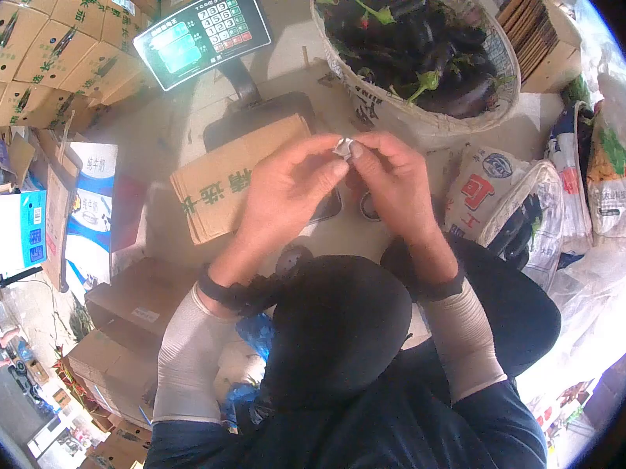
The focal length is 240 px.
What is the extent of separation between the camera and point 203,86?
0.608m

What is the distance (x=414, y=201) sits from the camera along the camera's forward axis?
215 millimetres

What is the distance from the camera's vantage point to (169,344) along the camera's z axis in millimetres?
252

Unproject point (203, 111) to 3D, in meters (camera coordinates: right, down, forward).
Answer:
(-0.337, -0.384, 0.623)

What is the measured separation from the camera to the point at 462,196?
0.552 m

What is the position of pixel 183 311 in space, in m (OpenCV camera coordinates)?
(-0.158, 0.099, 0.258)

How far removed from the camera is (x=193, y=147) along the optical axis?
65.5 cm

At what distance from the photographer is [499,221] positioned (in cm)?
47.4

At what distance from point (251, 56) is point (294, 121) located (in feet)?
1.505

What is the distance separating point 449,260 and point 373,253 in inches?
18.62

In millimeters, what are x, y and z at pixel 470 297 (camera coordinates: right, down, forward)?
(212, 87, 266)

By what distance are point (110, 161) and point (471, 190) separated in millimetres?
915

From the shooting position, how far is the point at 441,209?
660 millimetres

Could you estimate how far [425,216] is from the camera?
8.84 inches

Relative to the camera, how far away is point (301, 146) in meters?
0.217

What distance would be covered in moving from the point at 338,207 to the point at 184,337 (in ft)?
1.503

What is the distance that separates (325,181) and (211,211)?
0.265 m

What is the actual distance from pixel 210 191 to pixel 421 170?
33.9 centimetres
